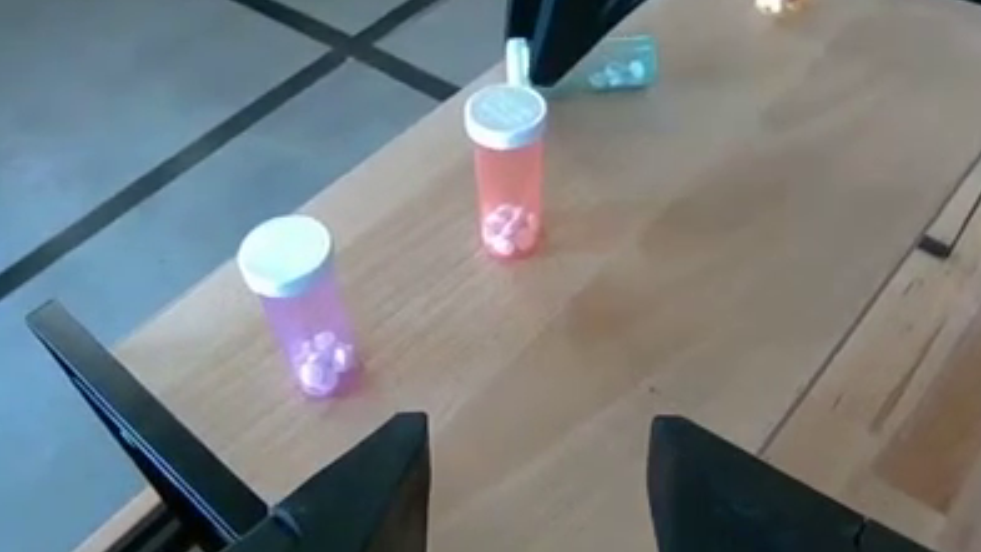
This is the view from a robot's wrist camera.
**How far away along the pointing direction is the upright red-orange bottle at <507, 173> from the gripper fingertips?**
17.6 cm

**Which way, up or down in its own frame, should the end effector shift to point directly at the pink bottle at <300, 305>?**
down

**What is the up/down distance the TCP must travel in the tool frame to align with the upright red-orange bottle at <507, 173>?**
0.7 cm up

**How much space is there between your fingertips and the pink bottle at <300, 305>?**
13.6 cm

